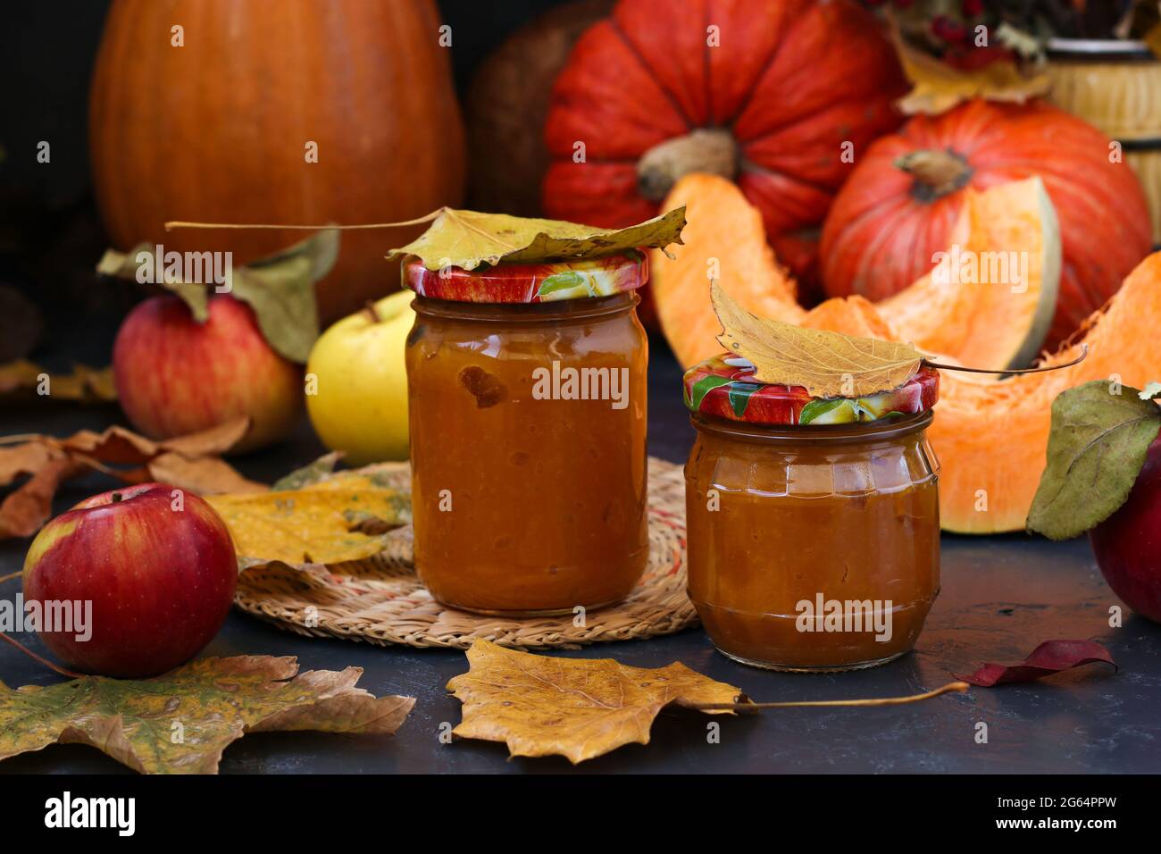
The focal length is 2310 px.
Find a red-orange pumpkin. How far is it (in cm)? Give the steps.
Pixel: (986, 157)
Opposite edges: (831, 211), (1144, 196)
Size in pixels = sqrt((1144 - 831)**2 + (211 - 196)**2) = 313 px
True size ~ 15.4 cm
Depth = focal length * true size / size in pixels = 2310 * 15.4 / 313 = 113.7 cm
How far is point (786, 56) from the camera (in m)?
1.218
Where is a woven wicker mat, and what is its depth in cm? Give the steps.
Pixel: (430, 622)
Opposite edges: (242, 607), (684, 576)
Size in pixels = sqrt((684 - 242)**2 + (607 - 576)**2) = 443 px
True size ~ 16.2 cm
Depth = focal length * true size / size in pixels = 2310 * 16.2 / 443 = 84.5 cm
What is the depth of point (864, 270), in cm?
116.0
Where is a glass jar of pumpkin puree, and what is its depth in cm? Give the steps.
Pixel: (529, 432)
Opposite edges: (529, 265), (529, 614)
Size in pixels = 614 - 265 = 349 px
True size ~ 12.1 cm
Depth = focal length * true size / size in pixels = 2310 * 12.1 / 349 = 80.1 cm
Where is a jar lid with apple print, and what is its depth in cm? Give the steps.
Pixel: (794, 402)
Opposite edges: (685, 390), (933, 405)
Size in pixels = sqrt((933 - 685)**2 + (405 - 390)**2) = 248 px
True size ~ 8.1 cm
Depth = focal length * true size / size in pixels = 2310 * 8.1 / 248 = 75.4 cm
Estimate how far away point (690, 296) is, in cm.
108.5
